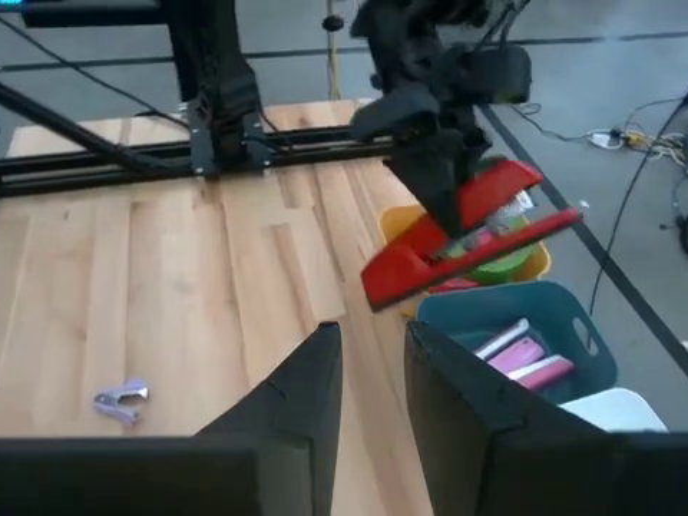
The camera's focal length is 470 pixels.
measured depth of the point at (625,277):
1.84m
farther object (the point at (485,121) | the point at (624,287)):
the point at (485,121)
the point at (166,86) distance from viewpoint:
2.48m
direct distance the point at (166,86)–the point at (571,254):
2.16m
